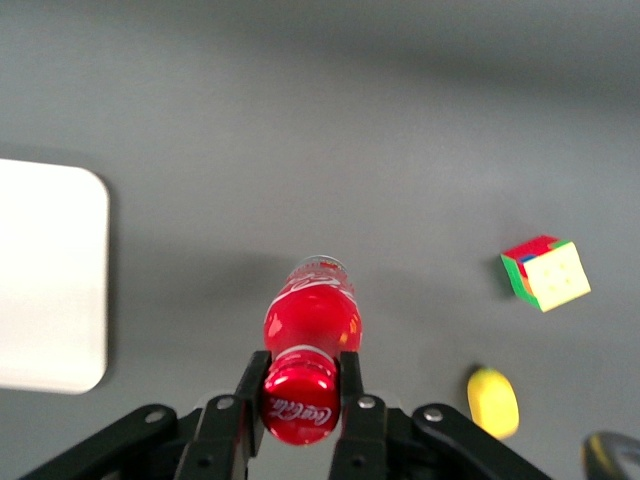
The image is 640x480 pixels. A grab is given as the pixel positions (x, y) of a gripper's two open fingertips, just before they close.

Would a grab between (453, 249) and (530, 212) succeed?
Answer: No

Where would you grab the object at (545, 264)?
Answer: [[496, 270], [571, 237]]

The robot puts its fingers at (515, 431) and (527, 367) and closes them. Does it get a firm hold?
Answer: No

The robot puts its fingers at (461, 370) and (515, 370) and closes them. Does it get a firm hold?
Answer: No

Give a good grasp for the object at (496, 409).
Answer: [[450, 399], [525, 394]]

